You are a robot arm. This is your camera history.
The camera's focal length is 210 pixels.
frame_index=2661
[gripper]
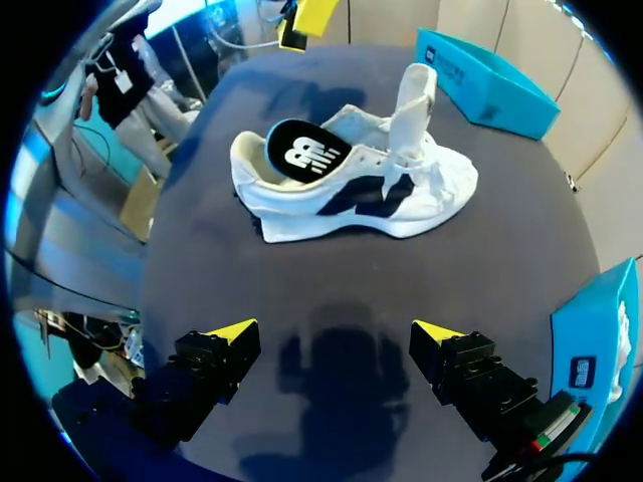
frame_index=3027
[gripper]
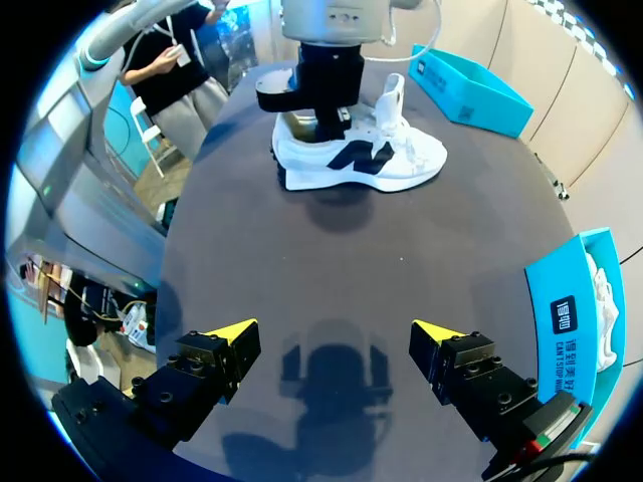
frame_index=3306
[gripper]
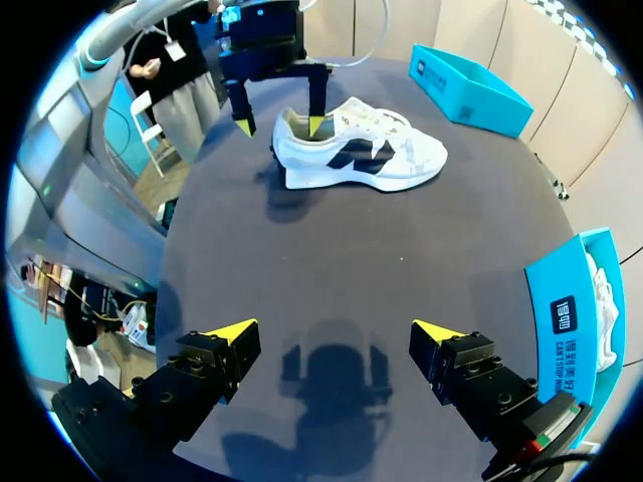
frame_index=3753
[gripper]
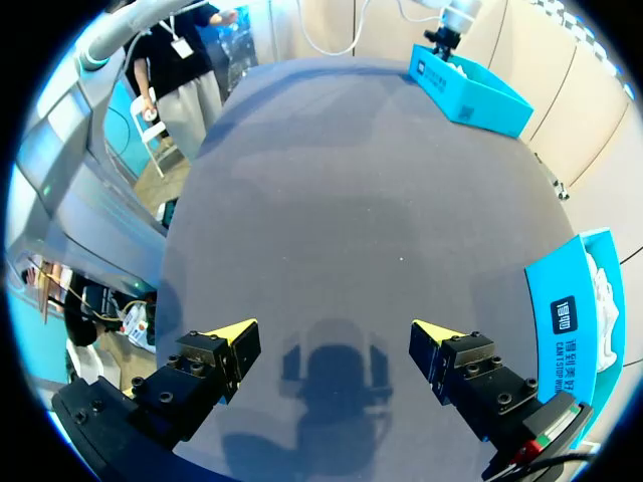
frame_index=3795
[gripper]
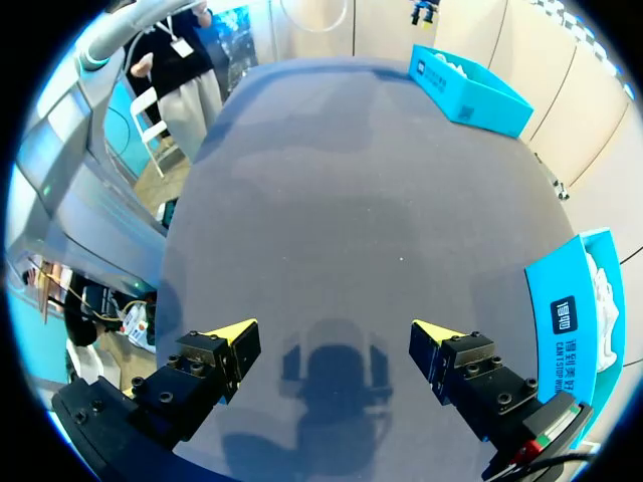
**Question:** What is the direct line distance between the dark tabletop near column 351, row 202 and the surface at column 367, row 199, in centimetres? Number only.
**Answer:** 2.6

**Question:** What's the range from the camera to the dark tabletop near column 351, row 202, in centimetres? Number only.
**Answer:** 31.9

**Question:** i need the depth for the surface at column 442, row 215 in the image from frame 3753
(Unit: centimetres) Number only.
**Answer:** 30.9

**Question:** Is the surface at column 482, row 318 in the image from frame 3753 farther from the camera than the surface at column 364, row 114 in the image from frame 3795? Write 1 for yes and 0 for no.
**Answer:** 0

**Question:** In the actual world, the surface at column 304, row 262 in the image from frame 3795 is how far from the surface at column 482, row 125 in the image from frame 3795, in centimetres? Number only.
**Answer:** 60.2

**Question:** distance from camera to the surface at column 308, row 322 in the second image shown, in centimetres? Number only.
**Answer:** 25.0

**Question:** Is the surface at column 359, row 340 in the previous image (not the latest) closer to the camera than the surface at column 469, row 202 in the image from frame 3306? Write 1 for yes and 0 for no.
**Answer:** 1

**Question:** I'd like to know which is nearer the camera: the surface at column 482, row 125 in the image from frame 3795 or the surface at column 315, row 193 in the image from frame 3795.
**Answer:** surface at column 315, row 193 in the image from frame 3795

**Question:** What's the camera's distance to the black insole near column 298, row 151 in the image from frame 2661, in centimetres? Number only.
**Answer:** 17.5

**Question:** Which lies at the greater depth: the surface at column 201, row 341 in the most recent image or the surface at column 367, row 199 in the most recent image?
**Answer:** surface at column 367, row 199 in the most recent image

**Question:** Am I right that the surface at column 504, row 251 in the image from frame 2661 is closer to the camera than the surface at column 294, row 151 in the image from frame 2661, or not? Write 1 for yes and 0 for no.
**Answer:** 0

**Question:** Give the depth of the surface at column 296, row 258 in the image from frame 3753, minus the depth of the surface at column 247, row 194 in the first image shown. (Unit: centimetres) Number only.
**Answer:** 10.1

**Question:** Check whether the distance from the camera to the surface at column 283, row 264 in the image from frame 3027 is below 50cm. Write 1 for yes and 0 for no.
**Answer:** 1

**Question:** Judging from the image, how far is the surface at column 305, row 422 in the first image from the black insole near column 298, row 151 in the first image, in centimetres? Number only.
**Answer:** 28.1

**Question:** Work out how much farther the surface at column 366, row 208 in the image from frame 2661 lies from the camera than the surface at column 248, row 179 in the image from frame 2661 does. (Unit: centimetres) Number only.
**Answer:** 4.0

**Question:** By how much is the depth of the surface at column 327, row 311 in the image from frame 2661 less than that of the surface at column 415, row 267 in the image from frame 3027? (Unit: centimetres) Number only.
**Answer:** 5.9

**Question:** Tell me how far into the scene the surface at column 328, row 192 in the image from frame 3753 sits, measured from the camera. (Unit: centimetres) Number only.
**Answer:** 32.8

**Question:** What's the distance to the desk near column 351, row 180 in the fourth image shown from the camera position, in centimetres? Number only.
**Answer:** 33.6

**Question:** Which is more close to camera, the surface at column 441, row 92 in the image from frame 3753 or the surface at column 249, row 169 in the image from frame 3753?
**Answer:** surface at column 249, row 169 in the image from frame 3753

